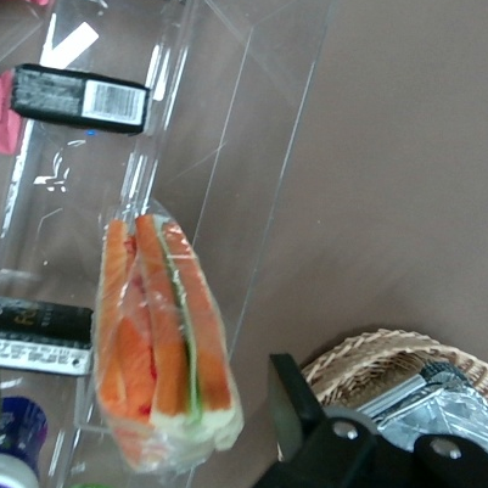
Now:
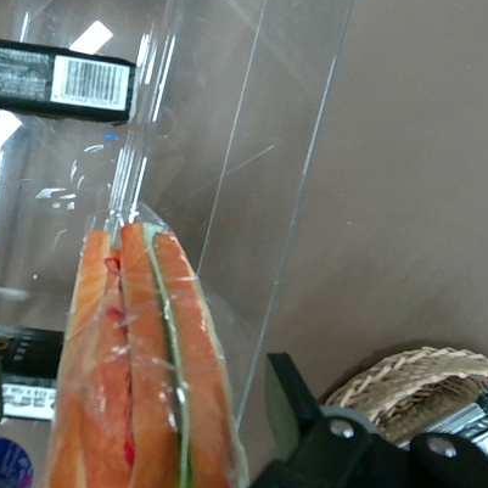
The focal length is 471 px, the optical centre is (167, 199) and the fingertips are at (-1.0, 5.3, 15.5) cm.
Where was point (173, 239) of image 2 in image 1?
[177, 227]
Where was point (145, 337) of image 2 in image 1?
[160, 296]
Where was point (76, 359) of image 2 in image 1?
[108, 313]
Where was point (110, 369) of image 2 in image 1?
[136, 318]
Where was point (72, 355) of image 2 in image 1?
[105, 310]
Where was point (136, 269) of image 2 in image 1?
[150, 249]
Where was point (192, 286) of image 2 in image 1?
[194, 262]
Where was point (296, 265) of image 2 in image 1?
[273, 257]
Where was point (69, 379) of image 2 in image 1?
[106, 325]
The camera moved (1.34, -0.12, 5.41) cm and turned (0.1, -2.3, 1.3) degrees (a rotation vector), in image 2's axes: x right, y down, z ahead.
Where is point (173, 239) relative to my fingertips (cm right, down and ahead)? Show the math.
Match in image 1: (177, 227)
Lens distortion: small
With the camera's turn undone = (177, 227) rotated by (-0.1, 2.3, -1.3) degrees = (197, 227)
Disparity in x = 197 − 173 = 24 px
Pixels from centre = 197 − 167 = 30 px
Depth = (focal length × move right − pixels from centre × move ahead) / disparity = (471 × 1.34 − 30 × 5.41) / 24 = (631.14 − 162.3) / 24 = 468.84 / 24 = 19.5 cm
Right of the camera = (x − centre x) × depth / focal length = (173 − 167) × 19.5 / 471 = 0.2 cm
Down from the camera = (y − centre y) × depth / focal length = (239 − 199) × 19.5 / 471 = 1.7 cm
Offset = (right, down, depth) − fingertips = (0.2, 1.7, 19.5) − (-1.0, 5.3, 15.5) = (1.2, -3.6, 4.0) cm
Would closing now pinch that exact spot? no
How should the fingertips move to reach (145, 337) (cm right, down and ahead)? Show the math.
Match in image 1: (160, 296)
Lens distortion: small
With the camera's turn undone = (160, 296) rotated by (-0.1, 2.3, -1.3) degrees = (181, 297)
Disparity in y = 297 − 337 = -40 px
Pixels from centre = 297 − 199 = 98 px
Depth = (focal length × move down − pixels from centre × move ahead) / disparity = (471 × (-0.12) − 98 × 5.41) / (-40) = (-56.52 − 530.18) / (-40) = -586.7 / (-40) = 14.7 cm
Right of the camera = (x − centre x) × depth / focal length = (145 − 167) × 14.7 / 471 = -0.7 cm
Down from the camera = (y − centre y) × depth / focal length = (337 − 199) × 14.7 / 471 = 4.3 cm
Offset = (right, down, depth) − fingertips = (-0.7, 4.3, 14.7) − (-1.0, 5.3, 15.5) = (0.3, -1.0, -0.8) cm
Would closing now pinch that exact spot? maybe
